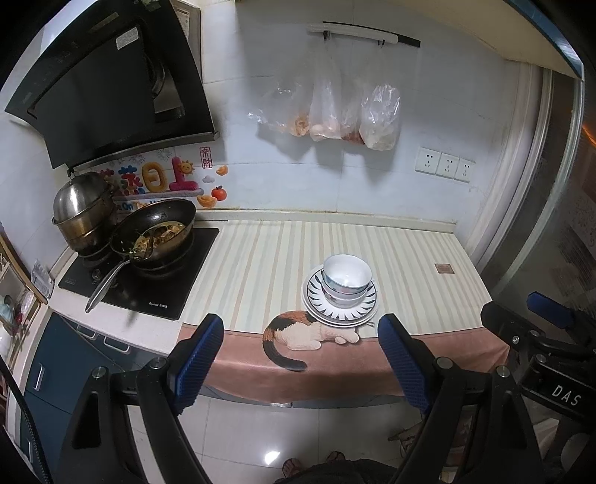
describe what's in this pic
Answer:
A wide-angle view of a kitchen counter with a striped mat, a stack of bowls and plates, a pan and a pot on a black stove under a range hood, plastic bags hanging on the wall, and black and blue grippers in the foreground.
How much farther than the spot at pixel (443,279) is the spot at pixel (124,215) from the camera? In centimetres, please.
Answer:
~19.6 centimeters
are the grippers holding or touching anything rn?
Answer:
No, the gripper jaws are open and empty.
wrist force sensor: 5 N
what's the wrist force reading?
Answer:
5 N
